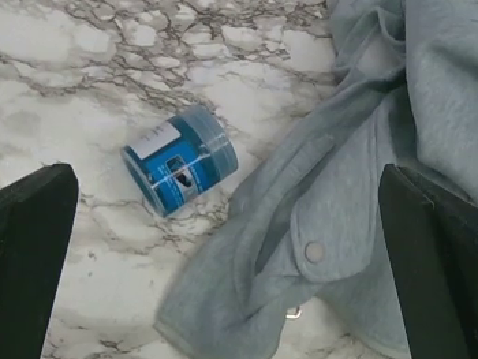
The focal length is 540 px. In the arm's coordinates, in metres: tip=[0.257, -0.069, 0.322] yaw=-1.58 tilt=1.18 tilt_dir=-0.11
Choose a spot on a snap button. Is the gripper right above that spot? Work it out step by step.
Snap button: pixel (314, 250)
Going straight down, the gripper lands at: (150, 239)
Error right in the image ≈ 0.113 m
Error up in the image ≈ -0.010 m
Image right, in the arm's axes = (cos(yaw), sin(yaw)) = (cos(-1.58), sin(-1.58)) = (-0.009, -1.000)
Image up, in the arm's axes = (-sin(yaw), cos(yaw)) = (1.000, -0.009)
Move = error right · image right + error up · image up = 0.113 · (-0.009, -1.000) + (-0.010) · (1.000, -0.009) = (-0.011, -0.113) m
Target = tip + move = (0.257, -0.069) + (-0.011, -0.113) = (0.246, -0.182) m
Length of the move = √((-0.011)² + (-0.113)²) = 0.114 m
Lined up (within 0.02 m)? 0.114 ≥ 0.02, so no
